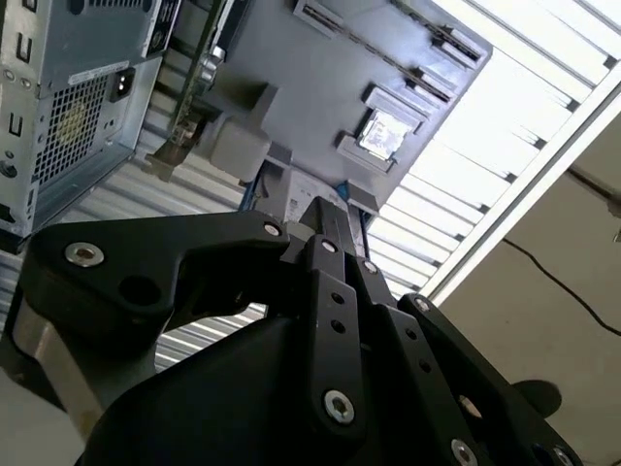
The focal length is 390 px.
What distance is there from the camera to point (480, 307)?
1513mm

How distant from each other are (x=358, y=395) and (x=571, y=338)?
1.942 metres

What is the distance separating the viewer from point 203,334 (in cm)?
49.5

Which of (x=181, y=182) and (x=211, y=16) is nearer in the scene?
(x=211, y=16)

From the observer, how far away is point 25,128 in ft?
0.602

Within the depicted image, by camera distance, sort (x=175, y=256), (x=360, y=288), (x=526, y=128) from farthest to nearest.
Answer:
1. (x=526, y=128)
2. (x=360, y=288)
3. (x=175, y=256)

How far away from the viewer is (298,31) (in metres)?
0.305

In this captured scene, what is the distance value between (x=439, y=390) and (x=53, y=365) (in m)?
0.072

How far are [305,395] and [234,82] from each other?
313 millimetres

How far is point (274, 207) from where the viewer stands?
0.938 ft

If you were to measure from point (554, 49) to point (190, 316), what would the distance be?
1.196 ft

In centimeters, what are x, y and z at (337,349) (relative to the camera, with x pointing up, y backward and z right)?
(-2.3, -7.4, 0.5)

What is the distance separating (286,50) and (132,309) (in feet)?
0.972

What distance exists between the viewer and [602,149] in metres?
0.948

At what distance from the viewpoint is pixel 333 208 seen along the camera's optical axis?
0.520 feet

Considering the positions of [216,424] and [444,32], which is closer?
[216,424]

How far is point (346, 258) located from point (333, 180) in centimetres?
25.1

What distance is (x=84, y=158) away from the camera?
0.970ft

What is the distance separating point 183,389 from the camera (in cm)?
6.0

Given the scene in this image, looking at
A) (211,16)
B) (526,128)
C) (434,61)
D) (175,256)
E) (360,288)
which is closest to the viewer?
(175,256)

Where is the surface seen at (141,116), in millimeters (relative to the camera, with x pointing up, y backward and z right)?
(102, -338, -149)

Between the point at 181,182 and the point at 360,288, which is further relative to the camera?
the point at 181,182

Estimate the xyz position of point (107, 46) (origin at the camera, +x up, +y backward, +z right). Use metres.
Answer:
(0.106, -0.216, -0.115)
